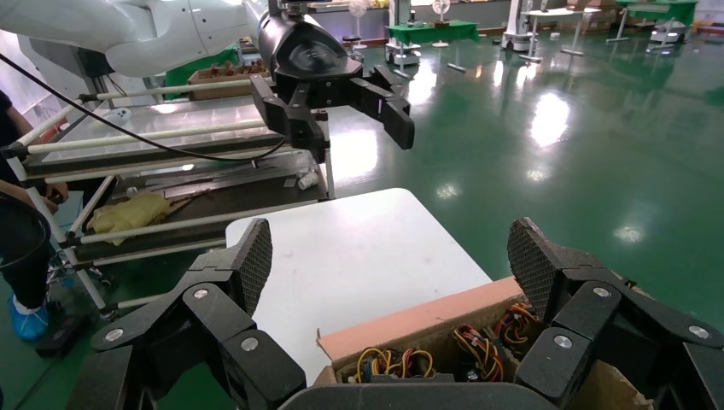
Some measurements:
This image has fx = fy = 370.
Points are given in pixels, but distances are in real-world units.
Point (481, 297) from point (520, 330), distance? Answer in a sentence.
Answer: The straight-line distance between point (481, 297) and point (520, 330) is 2.3in.
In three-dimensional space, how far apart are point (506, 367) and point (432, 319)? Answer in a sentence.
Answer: The distance of point (506, 367) from point (432, 319) is about 3.6in.
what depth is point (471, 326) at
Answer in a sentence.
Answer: The scene depth at point (471, 326) is 17.0in.
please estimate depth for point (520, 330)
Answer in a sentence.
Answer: Point (520, 330) appears at a camera distance of 17.3in.
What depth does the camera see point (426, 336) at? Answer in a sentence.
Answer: Seen from the camera, point (426, 336) lies at a depth of 16.4in.
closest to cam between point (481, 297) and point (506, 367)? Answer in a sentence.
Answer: Between point (481, 297) and point (506, 367), the one that comes first in depth is point (506, 367).
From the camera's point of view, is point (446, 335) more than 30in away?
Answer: no
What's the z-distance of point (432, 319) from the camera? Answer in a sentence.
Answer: From the look of it, point (432, 319) is 17.0in from the camera.
